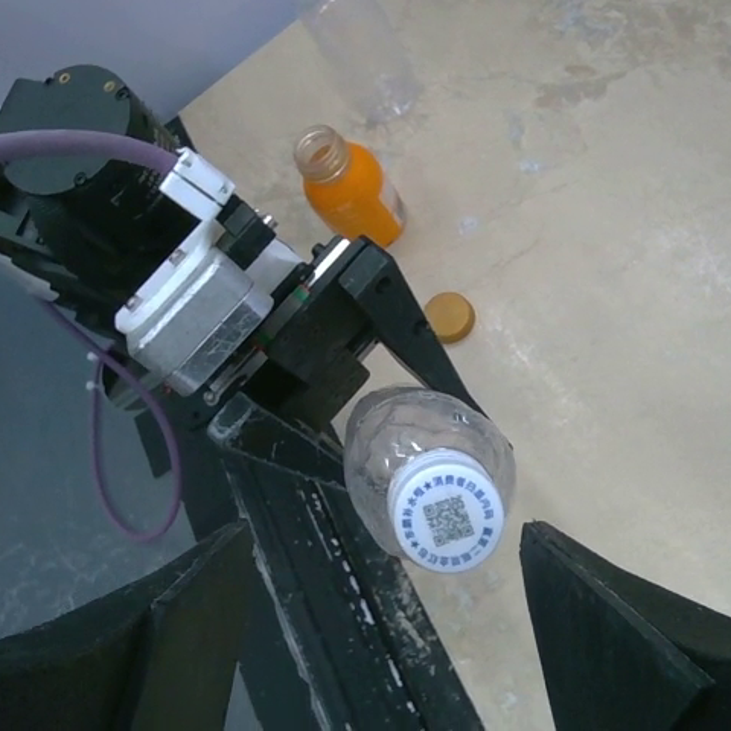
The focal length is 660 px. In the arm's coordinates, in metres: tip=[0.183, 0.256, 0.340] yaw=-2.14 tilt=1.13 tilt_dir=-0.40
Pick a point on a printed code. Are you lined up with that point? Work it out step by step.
Printed code: pixel (445, 513)
Spot straight below the gripper: (563, 595)
Offset right in the image: about 0.007 m (as if seen from straight overhead; perspective puts the point's pixel left of the landing spot)
Offset up in the image: about 0.008 m
Image right, in the arm's axes = (cos(yaw), sin(yaw)) = (cos(-2.14), sin(-2.14)) = (-0.539, -0.842)
Image up, in the arm's axes = (-sin(yaw), cos(yaw)) = (0.842, -0.539)
Move = offset right * image right + offset up * image up = 0.007 * (-0.539, -0.842) + 0.008 * (0.842, -0.539) = (0.003, -0.010) m
New position = tip + move = (0.183, 0.256) + (0.003, -0.010) = (0.186, 0.246) m
Distance to move = sqrt(0.003^2 + (-0.010)^2) = 0.010 m
Lined up (within 0.02 m)? 0.010 < 0.02, so yes
